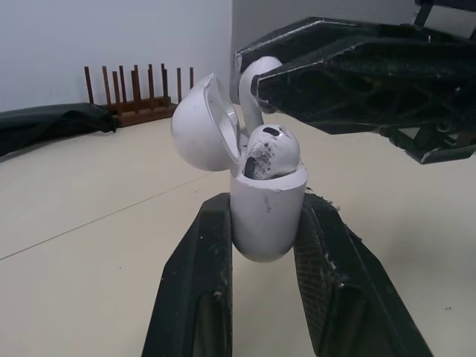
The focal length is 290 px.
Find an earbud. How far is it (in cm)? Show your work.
Position in the image: (273, 152)
Edges: (271, 124), (271, 178)
Apparent size = 178 - 124 = 54 px
Real size: about 1.4 cm
Depth = focal length * real size / apparent size = 290 * 1.4 / 54 = 7.5 cm
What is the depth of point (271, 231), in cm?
7.5
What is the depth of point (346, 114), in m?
0.083
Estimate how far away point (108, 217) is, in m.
0.273
